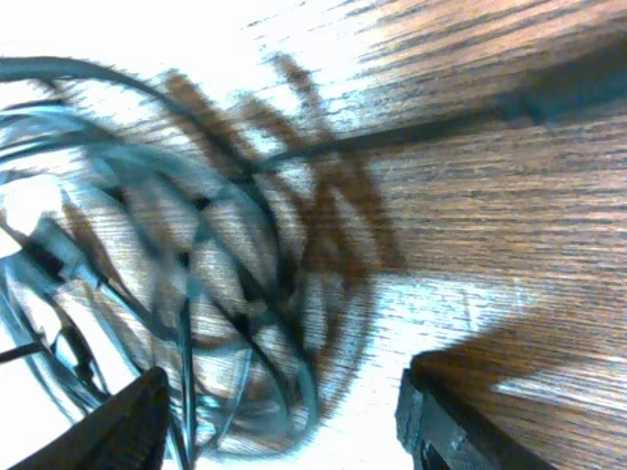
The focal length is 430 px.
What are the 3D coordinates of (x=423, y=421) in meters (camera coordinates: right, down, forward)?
(0.022, 0.038, 0.086)

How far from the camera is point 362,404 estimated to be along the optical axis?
10.8 cm

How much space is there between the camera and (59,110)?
154 mm

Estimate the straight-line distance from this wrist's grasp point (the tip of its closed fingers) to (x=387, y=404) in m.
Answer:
0.025

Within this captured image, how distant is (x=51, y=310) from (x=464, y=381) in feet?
0.627

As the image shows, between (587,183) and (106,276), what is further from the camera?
(106,276)

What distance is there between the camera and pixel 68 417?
0.211m

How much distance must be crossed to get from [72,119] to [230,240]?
0.084 metres

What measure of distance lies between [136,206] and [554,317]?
0.128m

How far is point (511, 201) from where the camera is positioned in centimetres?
7.5

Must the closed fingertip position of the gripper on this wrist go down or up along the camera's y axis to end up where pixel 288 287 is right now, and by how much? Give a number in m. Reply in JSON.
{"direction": "up", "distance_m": 0.021}

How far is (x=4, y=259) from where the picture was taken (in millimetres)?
207

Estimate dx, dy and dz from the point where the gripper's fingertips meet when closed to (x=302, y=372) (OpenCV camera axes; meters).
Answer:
(0.002, 0.004, 0.025)

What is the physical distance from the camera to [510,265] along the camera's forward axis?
3.07 inches

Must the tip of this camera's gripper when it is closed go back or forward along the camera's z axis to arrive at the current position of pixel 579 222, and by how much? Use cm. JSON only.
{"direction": "back", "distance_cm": 2.5}

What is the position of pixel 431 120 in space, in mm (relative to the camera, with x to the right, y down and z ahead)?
(21, -21, 78)

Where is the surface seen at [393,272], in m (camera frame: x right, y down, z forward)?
(0.017, 0.008, 0.092)

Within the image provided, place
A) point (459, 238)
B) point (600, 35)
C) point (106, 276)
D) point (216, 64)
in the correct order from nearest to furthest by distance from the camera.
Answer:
point (600, 35) < point (459, 238) < point (216, 64) < point (106, 276)

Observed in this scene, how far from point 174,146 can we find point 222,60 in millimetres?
36

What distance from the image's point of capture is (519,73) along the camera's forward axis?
0.068 m

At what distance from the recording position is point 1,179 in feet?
0.623

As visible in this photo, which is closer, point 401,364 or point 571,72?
point 571,72

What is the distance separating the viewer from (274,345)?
0.124 meters

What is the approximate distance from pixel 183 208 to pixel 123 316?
0.066 m

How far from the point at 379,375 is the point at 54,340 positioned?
178mm

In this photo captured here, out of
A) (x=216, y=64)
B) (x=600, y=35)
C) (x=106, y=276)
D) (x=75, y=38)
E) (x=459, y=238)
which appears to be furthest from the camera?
(x=106, y=276)

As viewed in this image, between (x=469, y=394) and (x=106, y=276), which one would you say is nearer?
(x=469, y=394)
